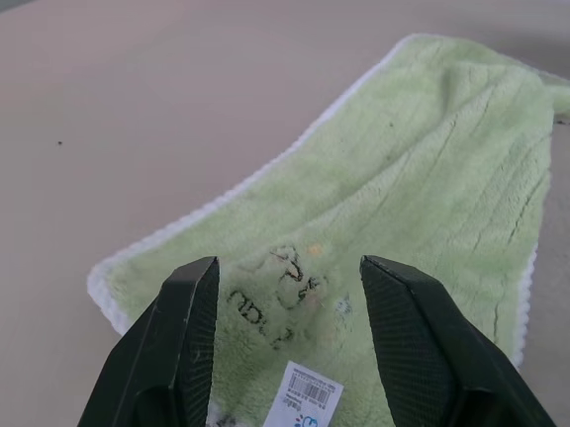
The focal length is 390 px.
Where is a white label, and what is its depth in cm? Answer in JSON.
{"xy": [304, 400], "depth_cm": 13.3}
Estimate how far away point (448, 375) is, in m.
0.06
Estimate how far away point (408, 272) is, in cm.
8.5
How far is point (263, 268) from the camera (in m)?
0.15
